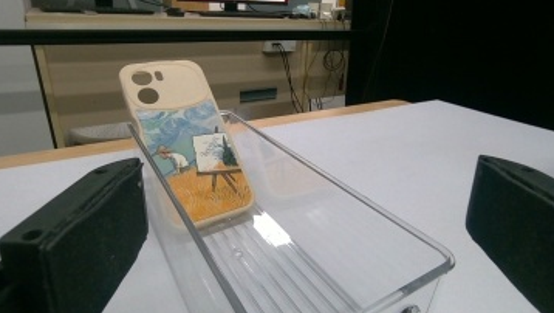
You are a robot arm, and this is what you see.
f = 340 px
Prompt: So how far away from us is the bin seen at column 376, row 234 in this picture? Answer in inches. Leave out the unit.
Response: 7.5

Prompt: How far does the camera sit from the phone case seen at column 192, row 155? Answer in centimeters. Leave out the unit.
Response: 29.1

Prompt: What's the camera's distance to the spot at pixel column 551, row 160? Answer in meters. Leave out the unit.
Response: 0.448

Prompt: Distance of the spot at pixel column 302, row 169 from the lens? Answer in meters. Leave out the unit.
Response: 0.239

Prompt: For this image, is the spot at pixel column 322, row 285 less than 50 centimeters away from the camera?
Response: Yes.

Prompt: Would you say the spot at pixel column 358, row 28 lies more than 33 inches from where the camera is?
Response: Yes.

